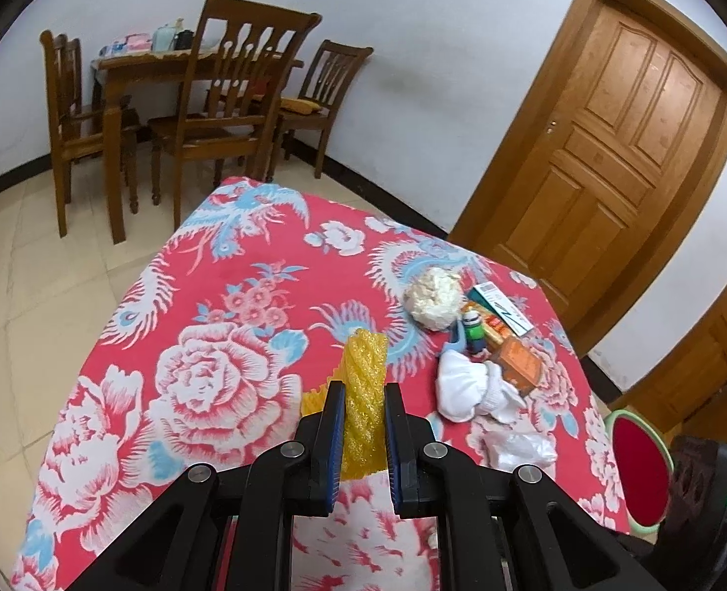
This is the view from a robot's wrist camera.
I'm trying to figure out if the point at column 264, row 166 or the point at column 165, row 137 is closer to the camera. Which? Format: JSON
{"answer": "point at column 165, row 137"}
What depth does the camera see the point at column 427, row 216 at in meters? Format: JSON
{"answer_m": 1.64}
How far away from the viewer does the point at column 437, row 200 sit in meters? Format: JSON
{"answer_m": 1.57}
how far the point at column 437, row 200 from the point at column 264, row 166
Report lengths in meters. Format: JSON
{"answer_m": 0.91}
